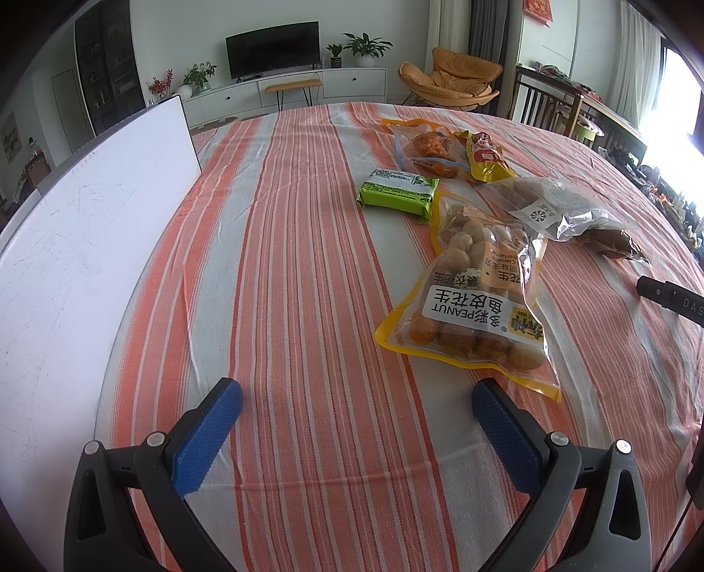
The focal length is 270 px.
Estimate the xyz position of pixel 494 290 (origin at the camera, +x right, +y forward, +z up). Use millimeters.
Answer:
(64, 113, 6)

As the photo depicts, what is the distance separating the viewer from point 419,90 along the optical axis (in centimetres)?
133.3

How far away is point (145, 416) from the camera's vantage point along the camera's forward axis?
98 millimetres

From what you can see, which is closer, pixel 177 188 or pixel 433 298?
pixel 433 298

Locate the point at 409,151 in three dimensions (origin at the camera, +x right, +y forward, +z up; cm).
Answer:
(5.4, 23.7, 15.3)

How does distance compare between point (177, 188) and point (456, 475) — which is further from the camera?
point (177, 188)

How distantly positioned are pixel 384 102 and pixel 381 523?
2871 millimetres

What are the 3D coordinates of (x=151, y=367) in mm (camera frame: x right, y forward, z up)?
(-112, 114, -35)

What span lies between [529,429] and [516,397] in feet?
0.152

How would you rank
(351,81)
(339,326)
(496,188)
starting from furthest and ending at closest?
(351,81) → (496,188) → (339,326)

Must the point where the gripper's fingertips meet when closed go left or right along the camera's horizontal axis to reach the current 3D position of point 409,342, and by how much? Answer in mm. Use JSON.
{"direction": "right", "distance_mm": 23}

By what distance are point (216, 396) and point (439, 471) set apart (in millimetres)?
93

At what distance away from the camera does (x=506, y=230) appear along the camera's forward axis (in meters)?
0.139

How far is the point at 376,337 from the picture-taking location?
0.380 feet

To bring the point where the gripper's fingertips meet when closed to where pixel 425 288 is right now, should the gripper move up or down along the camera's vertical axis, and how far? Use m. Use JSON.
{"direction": "up", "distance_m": 0.042}

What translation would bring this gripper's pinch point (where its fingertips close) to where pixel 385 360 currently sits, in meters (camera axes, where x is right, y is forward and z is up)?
(0.014, -0.010, 0.009)

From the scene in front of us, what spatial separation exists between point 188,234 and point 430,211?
183 mm

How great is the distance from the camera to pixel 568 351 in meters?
0.120

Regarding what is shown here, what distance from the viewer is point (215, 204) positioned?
0.652 feet

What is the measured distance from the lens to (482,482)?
0.086m

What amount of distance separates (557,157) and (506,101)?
7.189 feet

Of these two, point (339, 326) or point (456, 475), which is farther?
point (339, 326)

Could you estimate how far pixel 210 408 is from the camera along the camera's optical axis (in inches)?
3.22

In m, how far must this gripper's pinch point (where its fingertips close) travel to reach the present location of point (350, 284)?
0.048

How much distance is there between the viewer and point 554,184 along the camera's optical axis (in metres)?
0.176

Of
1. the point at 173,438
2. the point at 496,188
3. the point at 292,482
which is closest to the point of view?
the point at 173,438

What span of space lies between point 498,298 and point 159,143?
0.887 feet
